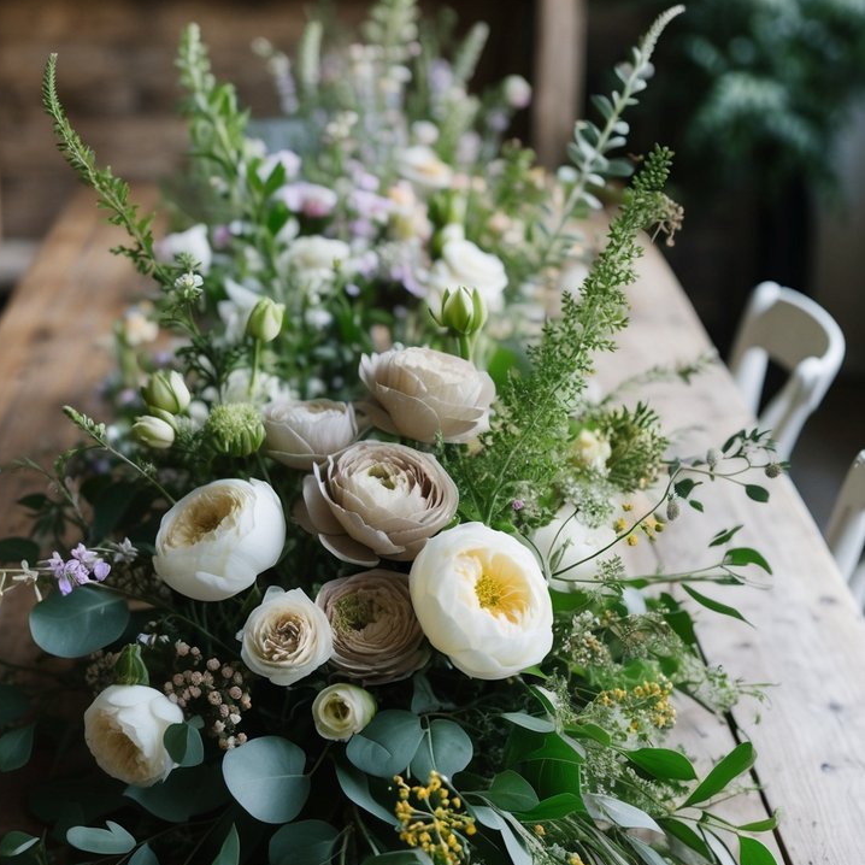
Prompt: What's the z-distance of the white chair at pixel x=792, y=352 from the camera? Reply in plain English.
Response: Close to 2.88 m.

